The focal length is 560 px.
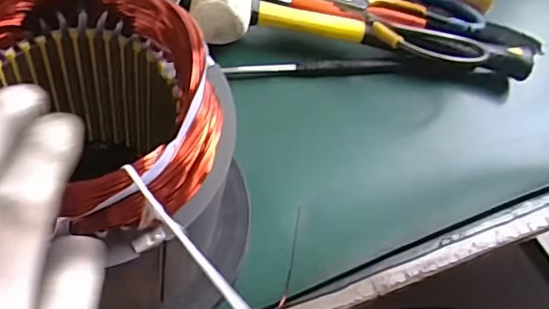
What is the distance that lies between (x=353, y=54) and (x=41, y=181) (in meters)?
0.369

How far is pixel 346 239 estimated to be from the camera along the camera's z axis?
16.74 inches

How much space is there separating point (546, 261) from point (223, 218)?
0.443 m

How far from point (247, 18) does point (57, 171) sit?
0.327 metres

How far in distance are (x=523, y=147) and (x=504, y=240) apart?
0.083 metres

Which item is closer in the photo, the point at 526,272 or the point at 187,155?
the point at 187,155

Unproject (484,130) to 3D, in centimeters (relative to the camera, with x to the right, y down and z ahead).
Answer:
(17.0, -2.0, 51.4)

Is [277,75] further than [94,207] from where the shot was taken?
Yes

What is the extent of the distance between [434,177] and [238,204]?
6.57 inches

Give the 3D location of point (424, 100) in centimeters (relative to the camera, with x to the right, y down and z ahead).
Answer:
(12.6, -4.8, 52.6)

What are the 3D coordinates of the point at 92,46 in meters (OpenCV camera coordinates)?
(-0.099, -0.059, 0.293)

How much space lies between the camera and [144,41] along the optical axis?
28.8cm

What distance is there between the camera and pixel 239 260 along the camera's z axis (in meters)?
0.387

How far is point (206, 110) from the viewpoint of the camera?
0.247 m

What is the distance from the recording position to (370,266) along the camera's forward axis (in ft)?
1.380

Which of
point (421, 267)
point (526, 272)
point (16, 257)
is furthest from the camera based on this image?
point (526, 272)

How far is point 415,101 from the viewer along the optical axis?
1.716ft

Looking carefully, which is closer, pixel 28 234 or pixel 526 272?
pixel 28 234

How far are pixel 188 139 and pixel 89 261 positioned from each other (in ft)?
0.221

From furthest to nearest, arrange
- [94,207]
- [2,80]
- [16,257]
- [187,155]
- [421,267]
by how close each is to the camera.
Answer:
[421,267] > [2,80] > [187,155] > [94,207] > [16,257]

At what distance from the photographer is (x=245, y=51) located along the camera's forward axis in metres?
0.500

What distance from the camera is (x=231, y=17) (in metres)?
0.458

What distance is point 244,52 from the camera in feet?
1.641
